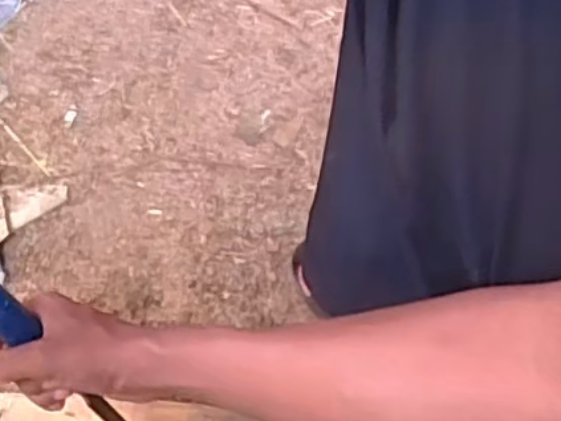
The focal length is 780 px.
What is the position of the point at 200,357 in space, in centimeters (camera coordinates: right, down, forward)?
(-4.9, 8.7, 47.6)

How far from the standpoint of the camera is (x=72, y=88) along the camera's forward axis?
81.1 centimetres

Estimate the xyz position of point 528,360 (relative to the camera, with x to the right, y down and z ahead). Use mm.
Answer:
(110, 66, 384)

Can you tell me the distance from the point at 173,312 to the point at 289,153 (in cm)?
21.4

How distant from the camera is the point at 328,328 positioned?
44.6 centimetres

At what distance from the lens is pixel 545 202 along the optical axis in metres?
0.384

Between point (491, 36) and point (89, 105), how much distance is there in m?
0.540

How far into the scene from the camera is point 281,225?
772 millimetres

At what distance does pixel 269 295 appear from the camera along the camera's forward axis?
73.3 cm

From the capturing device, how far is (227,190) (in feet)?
2.583

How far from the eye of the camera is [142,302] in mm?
713

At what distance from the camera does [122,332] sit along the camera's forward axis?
0.495 meters

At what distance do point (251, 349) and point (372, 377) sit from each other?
0.249 feet

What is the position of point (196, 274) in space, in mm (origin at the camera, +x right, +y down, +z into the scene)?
(-79, 58, 726)

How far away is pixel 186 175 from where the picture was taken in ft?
2.577
